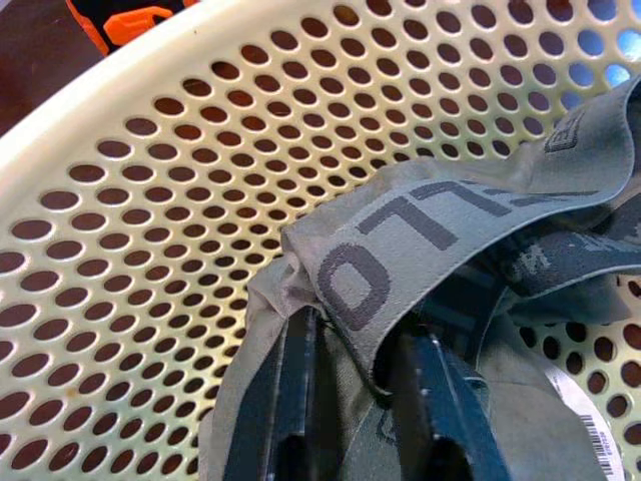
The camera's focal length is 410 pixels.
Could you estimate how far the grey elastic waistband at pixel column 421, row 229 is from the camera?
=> 3.8 inches
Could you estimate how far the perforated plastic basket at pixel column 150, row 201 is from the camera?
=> 6.1 inches
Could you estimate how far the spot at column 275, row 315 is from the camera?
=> 4.7 inches
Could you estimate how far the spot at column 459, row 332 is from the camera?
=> 4.8 inches
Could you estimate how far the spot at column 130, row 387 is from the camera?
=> 6.8 inches
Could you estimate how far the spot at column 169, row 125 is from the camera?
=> 5.6 inches
